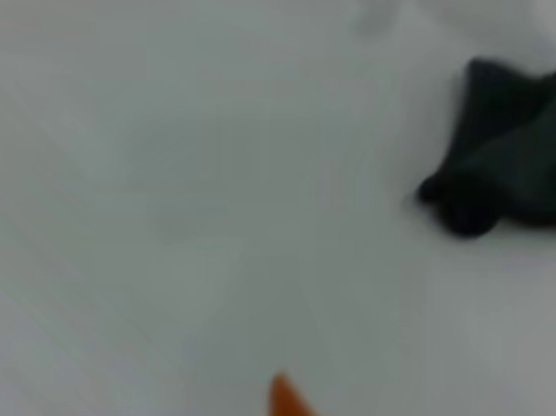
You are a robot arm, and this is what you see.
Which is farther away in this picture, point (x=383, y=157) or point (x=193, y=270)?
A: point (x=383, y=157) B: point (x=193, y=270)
A

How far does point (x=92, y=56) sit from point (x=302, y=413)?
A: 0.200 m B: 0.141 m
A

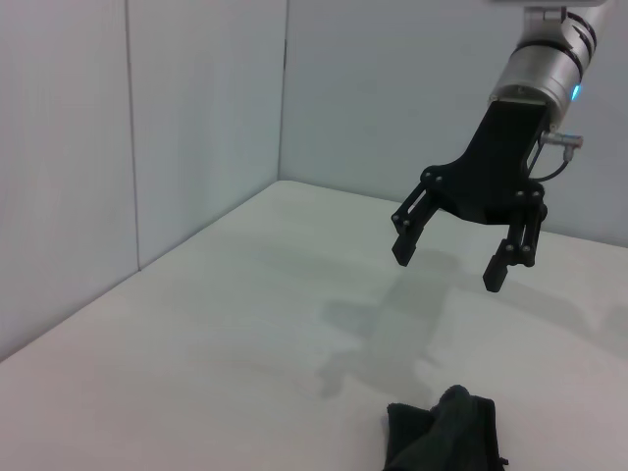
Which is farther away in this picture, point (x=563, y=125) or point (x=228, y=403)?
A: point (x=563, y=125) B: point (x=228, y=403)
A

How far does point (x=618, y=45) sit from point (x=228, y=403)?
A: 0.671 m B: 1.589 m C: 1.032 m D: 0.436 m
A

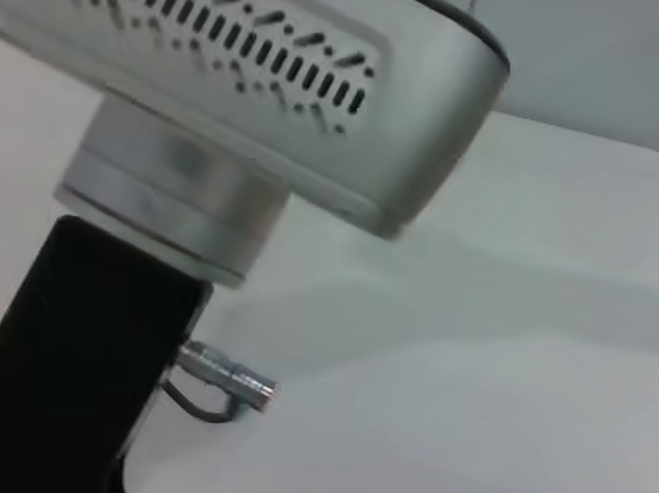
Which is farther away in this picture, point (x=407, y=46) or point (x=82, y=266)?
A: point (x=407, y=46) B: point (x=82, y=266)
B

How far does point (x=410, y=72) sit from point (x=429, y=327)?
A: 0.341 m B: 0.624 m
A

